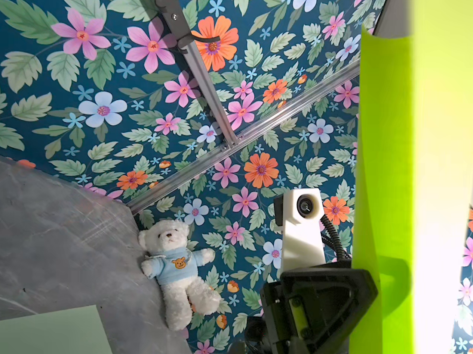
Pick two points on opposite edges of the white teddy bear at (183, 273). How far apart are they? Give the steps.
Actual span ≈ 29.7 cm
Opposite edges: (159, 221), (203, 314)
Span in pixels = sqrt((203 - 159)^2 + (314 - 221)^2) = 103 px
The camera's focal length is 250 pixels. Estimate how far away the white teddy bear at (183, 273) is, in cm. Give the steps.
Depth = focal length * actual span / span in pixels = 250 * 29.7 / 103 = 72.1 cm
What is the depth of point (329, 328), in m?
0.17
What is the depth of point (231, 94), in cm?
67.3
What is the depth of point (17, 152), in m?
0.50
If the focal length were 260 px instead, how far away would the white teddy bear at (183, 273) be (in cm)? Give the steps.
Depth = focal length * actual span / span in pixels = 260 * 29.7 / 103 = 75.0 cm
